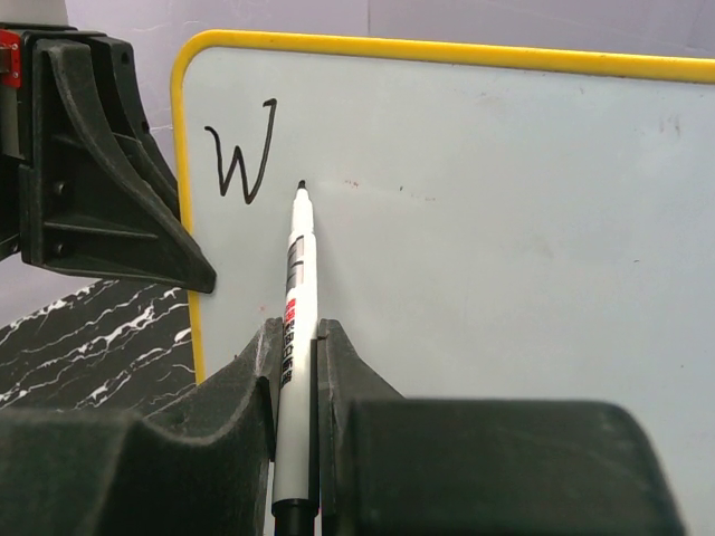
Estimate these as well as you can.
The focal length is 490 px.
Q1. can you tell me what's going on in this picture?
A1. a black gripper is holding a white marker up to a yellow-edged whiteboard with a letter w written on it, while another black gripper sits at the board's left edge.

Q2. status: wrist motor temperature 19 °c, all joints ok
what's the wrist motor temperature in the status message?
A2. 19 °c

Q3. How far is the spot at pixel <439, 327> away from the spot at pixel <541, 340>? (Unit: mm) Reply in plain English.
A3. Approximately 38 mm.

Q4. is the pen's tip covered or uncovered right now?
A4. it's uncovered, with the dark tip showing.

Q5. Could you tell me how far apart the spot at pixel <16, 241> and the spot at pixel <618, 305> really are? (Unit: mm) Reply in plain English.
A5. It's about 244 mm.

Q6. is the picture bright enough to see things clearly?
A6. yes, it's evenly lit and clear enough to make things out.

Q7. Give me the range from the camera to the marker seen at <301, 257>. (Unit: mm) Reply in plain English.
A7. The marker seen at <301, 257> sits about 162 mm away.

Q8. Can you measure the spot at pixel <532, 106> to the marker seen at <301, 257>? (Unit: mm) Reply in plain English.
A8. Estimated: 88 mm.

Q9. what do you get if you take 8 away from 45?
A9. 45 minus 8 is 37.

